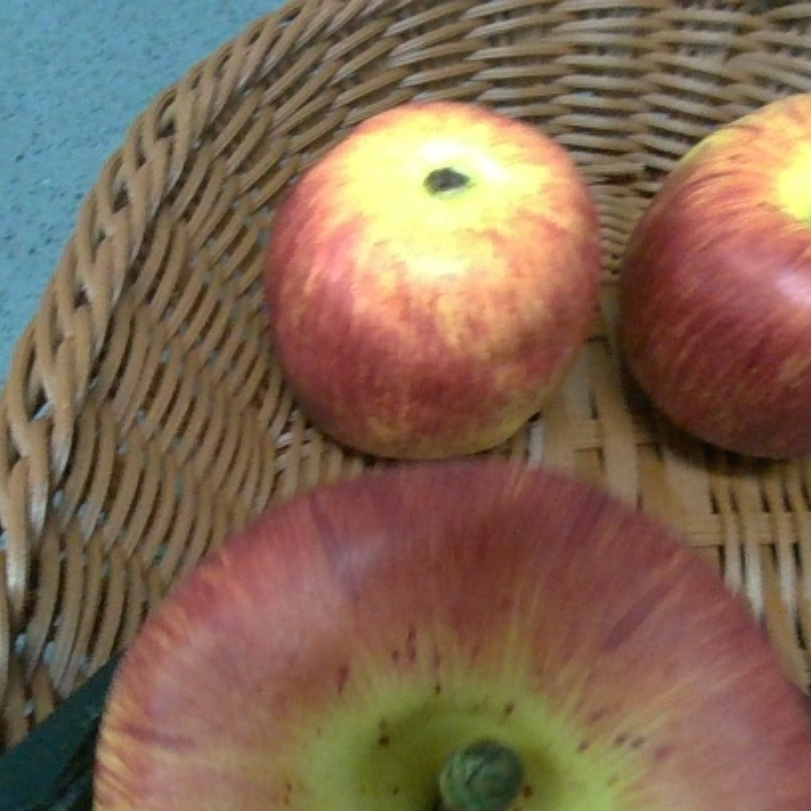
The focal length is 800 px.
Q: fingertip offset to the brown wicker basket at <146, 429> in gripper frame? No need to be exact.
=> left: 5 cm / up: 0 cm / forward: 6 cm
